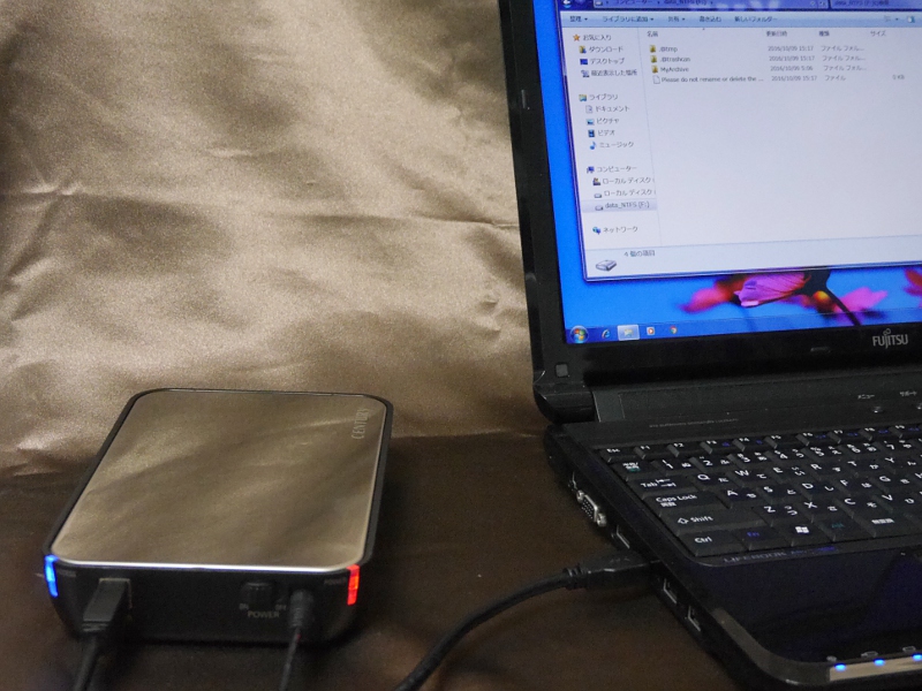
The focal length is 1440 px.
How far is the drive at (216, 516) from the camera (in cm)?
64.6
